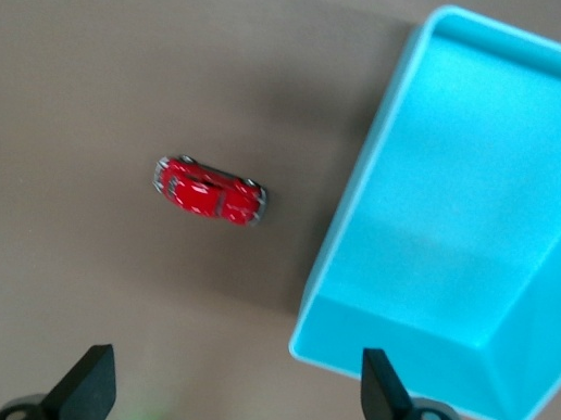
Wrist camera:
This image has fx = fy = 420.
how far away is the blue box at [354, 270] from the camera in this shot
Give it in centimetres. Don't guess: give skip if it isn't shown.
47.7
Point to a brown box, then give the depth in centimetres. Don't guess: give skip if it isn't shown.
skip
